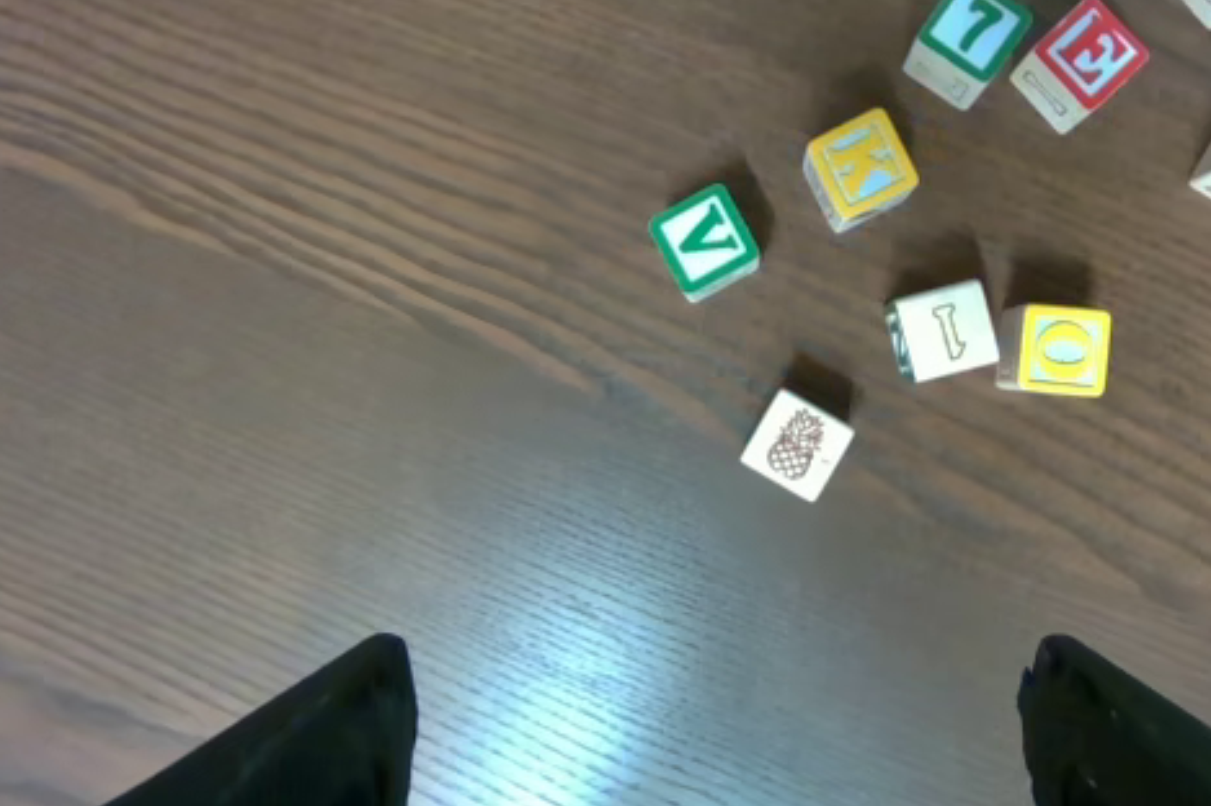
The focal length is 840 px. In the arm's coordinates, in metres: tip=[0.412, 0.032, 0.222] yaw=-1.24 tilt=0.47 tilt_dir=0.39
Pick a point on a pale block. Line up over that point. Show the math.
Pale block: at (799, 440)
Spot straight below the gripper: (724, 484)
Offset right in the image ≈ 0.026 m
Offset up in the image ≈ 0.020 m
Image right, in the arm's axes = (cos(yaw), sin(yaw)) = (cos(-1.24), sin(-1.24)) = (0.325, -0.946)
Image up, in the arm's axes = (-sin(yaw), cos(yaw)) = (0.946, 0.325)
Move = offset right * image right + offset up * image up = 0.026 * (0.325, -0.946) + 0.020 * (0.946, 0.325) = (0.027, -0.018) m
Goal = tip + move = (0.412, 0.032) + (0.027, -0.018) = (0.439, 0.014) m
Distance to move = sqrt(0.027^2 + (-0.018)^2) = 0.032 m
Already lined up (within 0.02 m)? 0.032 >= 0.02, so no
